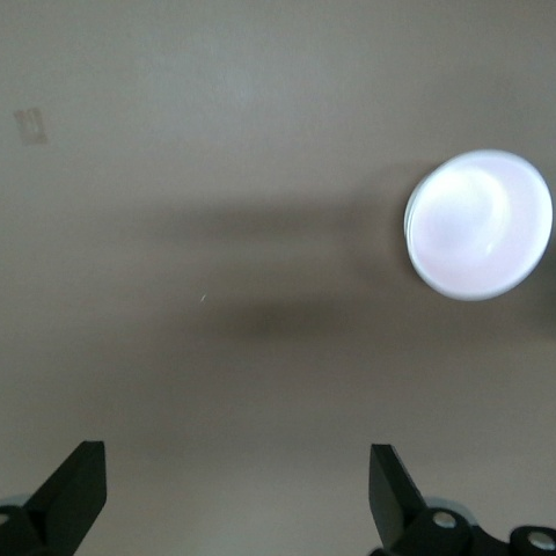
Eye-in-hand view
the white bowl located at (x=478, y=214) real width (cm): 12.1
